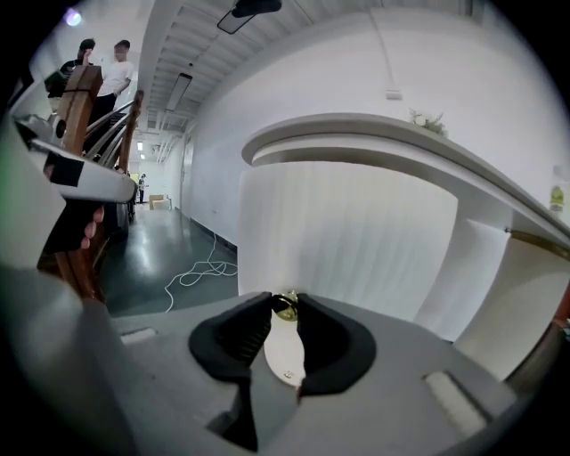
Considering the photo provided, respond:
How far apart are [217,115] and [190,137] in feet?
4.613

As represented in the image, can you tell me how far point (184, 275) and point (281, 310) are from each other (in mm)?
1233

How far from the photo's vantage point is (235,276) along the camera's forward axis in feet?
3.430

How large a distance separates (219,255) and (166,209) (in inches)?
140.36

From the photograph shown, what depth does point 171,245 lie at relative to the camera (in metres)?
1.381

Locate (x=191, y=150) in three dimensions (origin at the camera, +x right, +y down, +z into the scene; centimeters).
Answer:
(-185.0, -151.3, 210.4)

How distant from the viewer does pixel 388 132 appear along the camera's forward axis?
90 millimetres

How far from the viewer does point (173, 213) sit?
113.36 inches

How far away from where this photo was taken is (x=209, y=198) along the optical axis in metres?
1.666

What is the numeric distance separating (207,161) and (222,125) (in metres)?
0.543

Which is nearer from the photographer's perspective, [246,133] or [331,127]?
[331,127]

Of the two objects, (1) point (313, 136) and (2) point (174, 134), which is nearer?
(1) point (313, 136)

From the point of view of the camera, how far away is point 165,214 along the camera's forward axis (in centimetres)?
273.4

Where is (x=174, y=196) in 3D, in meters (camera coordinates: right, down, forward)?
(-3.334, -0.944, 3.263)

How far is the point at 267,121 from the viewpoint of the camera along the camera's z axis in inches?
36.34

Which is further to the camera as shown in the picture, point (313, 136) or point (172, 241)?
point (172, 241)

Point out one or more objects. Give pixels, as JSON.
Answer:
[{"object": "drawer", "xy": [355, 240]}]

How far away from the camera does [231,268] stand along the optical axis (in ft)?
3.733
